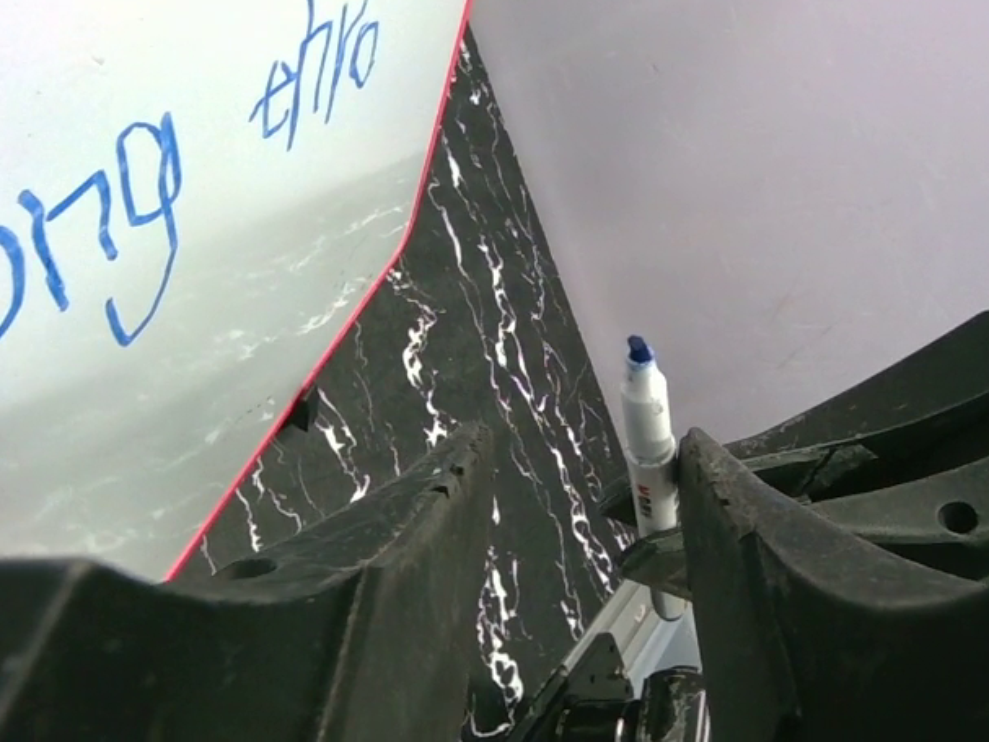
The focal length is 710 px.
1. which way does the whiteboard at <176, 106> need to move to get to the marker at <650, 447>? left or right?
right
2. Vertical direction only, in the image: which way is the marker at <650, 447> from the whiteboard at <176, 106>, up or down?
down
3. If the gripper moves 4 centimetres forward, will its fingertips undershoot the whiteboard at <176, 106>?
yes
